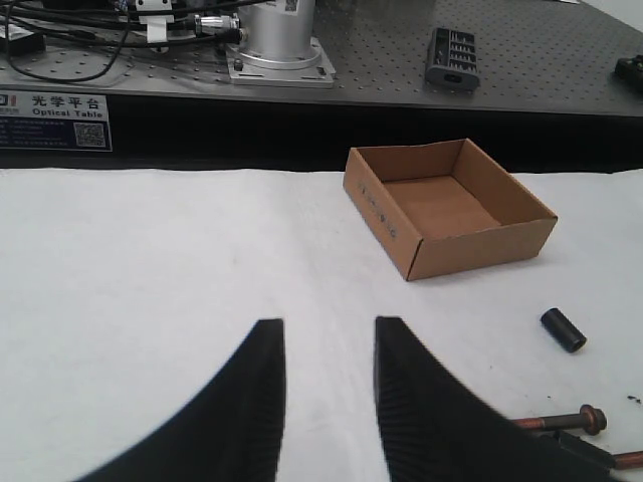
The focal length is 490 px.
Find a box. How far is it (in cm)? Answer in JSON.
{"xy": [482, 251], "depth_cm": 45.0}
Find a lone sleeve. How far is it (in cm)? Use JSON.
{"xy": [563, 329], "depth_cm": 40.5}
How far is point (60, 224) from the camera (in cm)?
43.7
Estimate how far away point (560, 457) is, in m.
0.07
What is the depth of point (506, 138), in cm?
65.7
